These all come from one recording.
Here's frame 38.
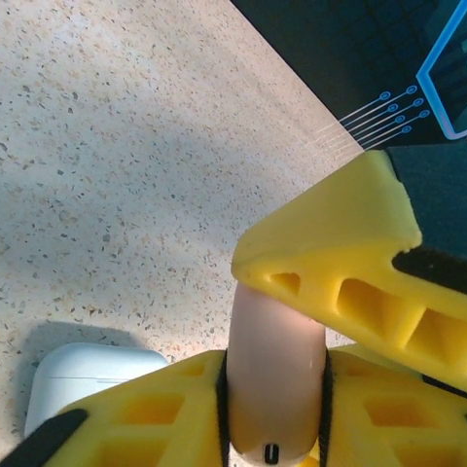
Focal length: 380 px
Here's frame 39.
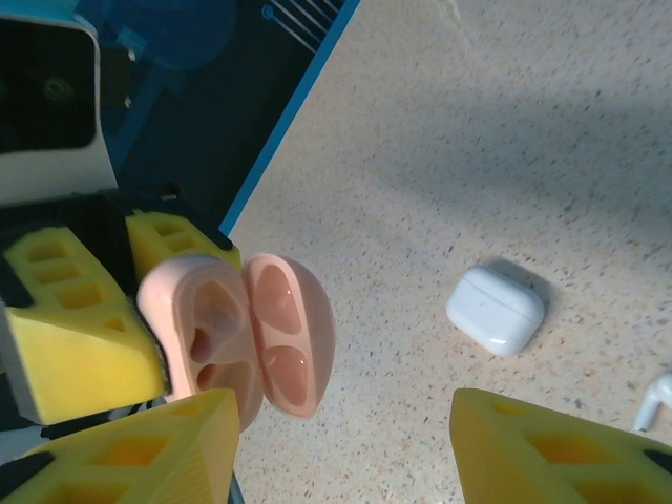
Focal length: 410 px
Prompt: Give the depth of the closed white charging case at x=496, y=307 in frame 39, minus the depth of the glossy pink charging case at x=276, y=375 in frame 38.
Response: 17.3 centimetres.

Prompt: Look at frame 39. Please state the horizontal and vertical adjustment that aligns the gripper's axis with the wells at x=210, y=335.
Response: 3.4 centimetres to the left and 0.8 centimetres up.

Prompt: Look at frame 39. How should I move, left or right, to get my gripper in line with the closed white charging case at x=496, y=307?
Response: Right.

